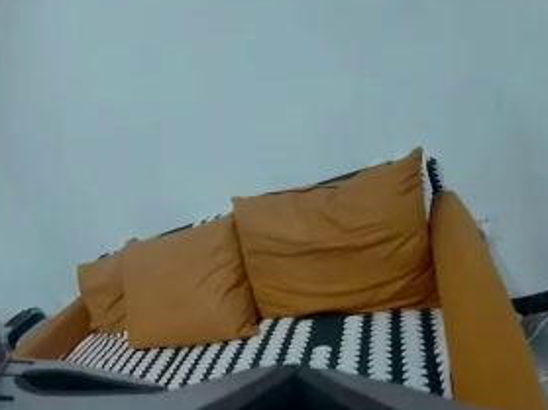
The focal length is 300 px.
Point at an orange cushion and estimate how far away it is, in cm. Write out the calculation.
Pixel: (342, 246)
Endpoints: (328, 185), (342, 310)
Apparent size = sqrt((342 - 328)^2 + (310 - 185)^2) = 126 px
Physical size: about 29.8 cm
Depth = focal length * physical size / apparent size = 300 * 29.8 / 126 = 71.0 cm
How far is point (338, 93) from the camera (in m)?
0.723
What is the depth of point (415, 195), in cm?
60.3
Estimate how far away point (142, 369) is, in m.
0.788
